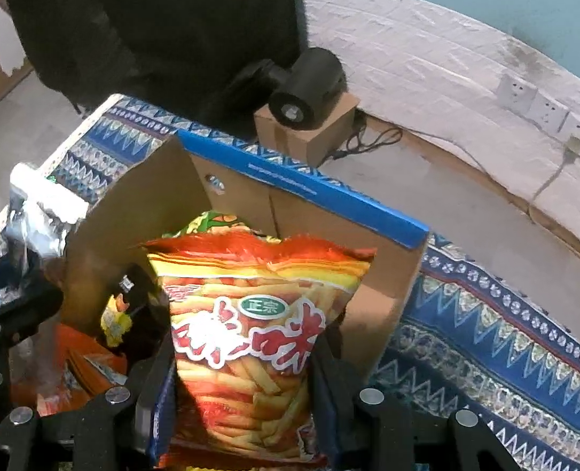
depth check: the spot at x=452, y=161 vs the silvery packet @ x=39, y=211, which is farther the spot at x=452, y=161
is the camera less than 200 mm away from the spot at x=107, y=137 no
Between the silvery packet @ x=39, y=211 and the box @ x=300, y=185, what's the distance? 166 mm
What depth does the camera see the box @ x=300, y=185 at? 229 mm
